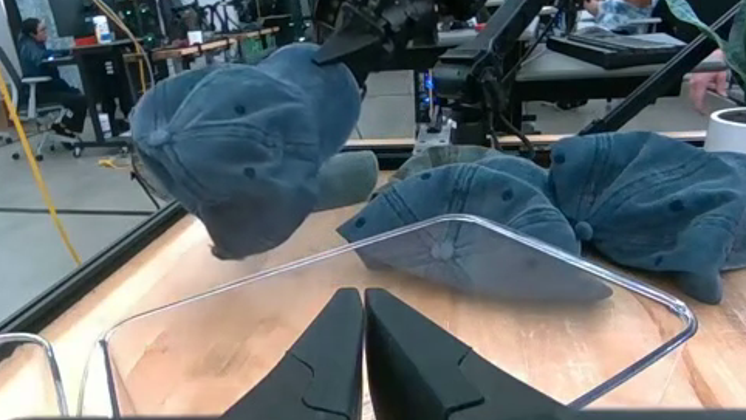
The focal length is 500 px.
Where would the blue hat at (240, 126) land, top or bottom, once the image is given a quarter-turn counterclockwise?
bottom
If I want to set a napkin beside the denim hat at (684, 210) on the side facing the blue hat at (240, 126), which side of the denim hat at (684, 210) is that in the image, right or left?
left
